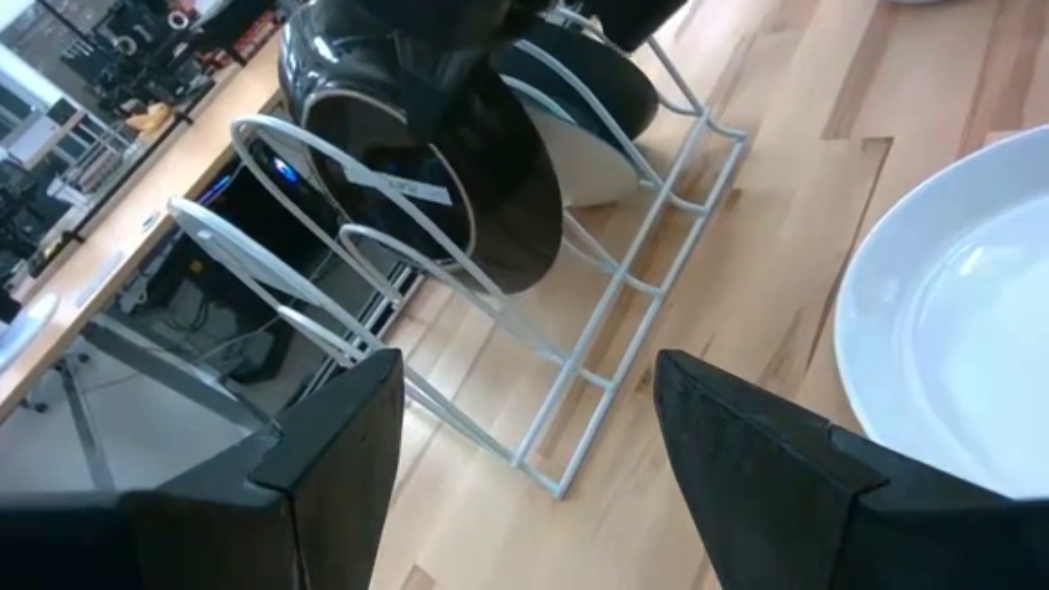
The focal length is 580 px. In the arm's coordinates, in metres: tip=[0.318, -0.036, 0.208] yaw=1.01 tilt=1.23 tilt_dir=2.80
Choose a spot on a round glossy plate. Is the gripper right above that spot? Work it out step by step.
Round glossy plate: pixel (943, 299)
Going straight down, the gripper lands: below the picture
Error right in the picture ≈ 0.126 m
Error up in the picture ≈ 0.129 m
Picture right, in the arm's axes = (cos(yaw), sin(yaw)) = (cos(1.01), sin(1.01)) = (0.532, 0.847)
Picture up, in the arm's axes = (-sin(yaw), cos(yaw)) = (-0.847, 0.532)
Move = error right × picture right + error up × picture up = 0.126 × (0.532, 0.847) + 0.129 × (-0.847, 0.532) = (-0.042, 0.175) m
Target = tip + move = (0.318, -0.036) + (-0.042, 0.175) = (0.276, 0.139) m
Distance to move = √((-0.042)² + 0.175²) = 0.180 m
Lined up (within 0.02 m)? 0.180 ≥ 0.02, so no
